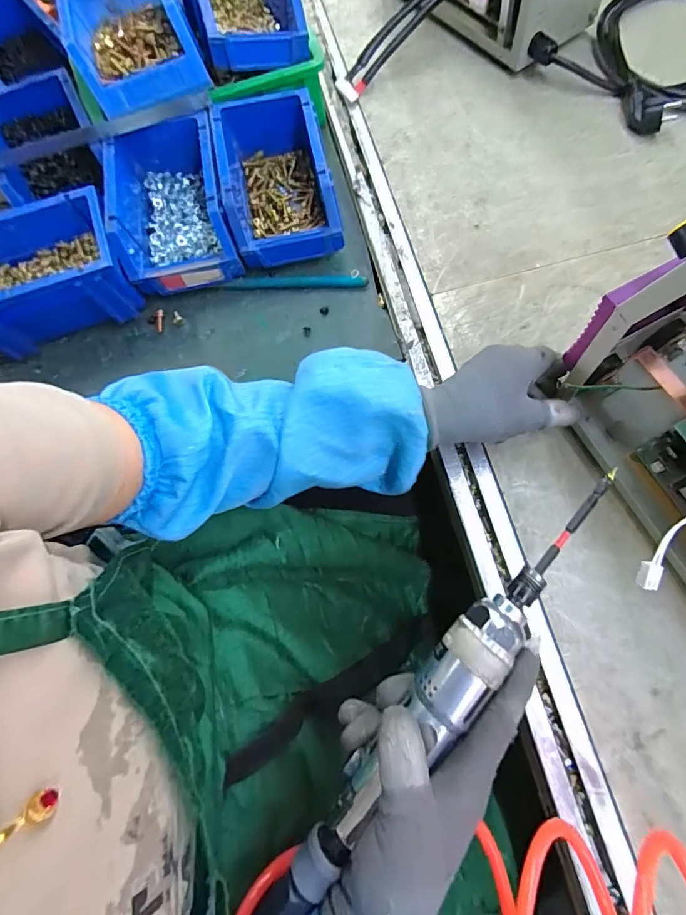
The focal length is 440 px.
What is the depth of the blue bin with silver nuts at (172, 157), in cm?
42.9
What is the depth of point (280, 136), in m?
0.405
